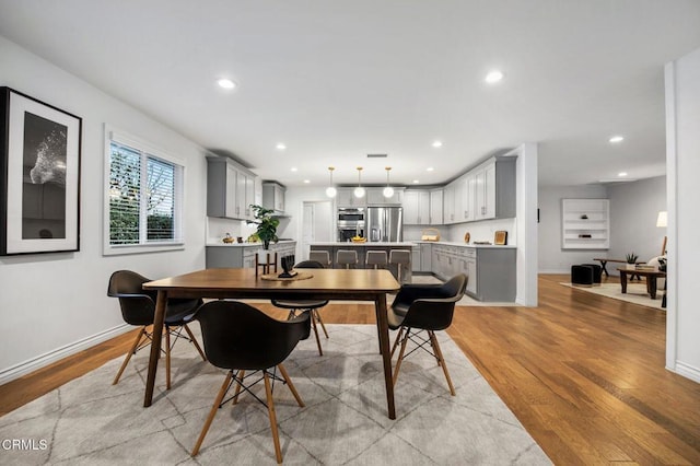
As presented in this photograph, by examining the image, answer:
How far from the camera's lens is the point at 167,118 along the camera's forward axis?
3510mm

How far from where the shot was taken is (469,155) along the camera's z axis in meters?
5.05

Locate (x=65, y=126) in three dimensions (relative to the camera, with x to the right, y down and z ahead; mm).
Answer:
(-2454, -918, 2438)

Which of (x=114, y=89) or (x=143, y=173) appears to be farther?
(x=143, y=173)

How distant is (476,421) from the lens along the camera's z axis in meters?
1.67

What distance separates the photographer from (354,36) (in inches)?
80.0

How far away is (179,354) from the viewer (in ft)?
8.41

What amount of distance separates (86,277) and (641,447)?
14.0ft

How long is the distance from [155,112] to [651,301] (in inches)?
312

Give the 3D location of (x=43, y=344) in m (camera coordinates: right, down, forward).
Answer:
(-2.52, 0.91, 2.32)

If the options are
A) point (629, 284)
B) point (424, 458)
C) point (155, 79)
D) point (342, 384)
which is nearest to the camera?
point (424, 458)

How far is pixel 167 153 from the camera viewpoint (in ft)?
12.4

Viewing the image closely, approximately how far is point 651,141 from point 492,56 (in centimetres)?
400

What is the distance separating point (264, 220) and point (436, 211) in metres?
6.24

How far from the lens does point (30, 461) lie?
53.6 inches

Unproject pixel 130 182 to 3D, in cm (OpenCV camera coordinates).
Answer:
(-255, -59, 329)

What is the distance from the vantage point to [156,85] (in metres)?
2.71

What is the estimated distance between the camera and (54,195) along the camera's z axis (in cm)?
237

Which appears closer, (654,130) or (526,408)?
(526,408)

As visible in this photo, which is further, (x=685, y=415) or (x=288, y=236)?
(x=288, y=236)

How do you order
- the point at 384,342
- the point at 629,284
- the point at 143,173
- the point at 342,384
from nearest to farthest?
the point at 384,342
the point at 342,384
the point at 143,173
the point at 629,284

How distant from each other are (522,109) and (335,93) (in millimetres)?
2130

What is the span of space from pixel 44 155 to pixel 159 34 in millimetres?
1387
